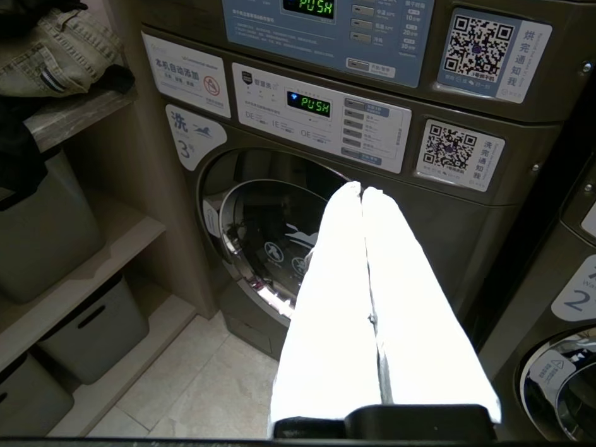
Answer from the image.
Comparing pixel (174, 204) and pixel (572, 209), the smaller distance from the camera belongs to pixel (572, 209).
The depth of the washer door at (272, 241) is 90.9 cm.
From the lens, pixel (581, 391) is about 68.4 cm away.
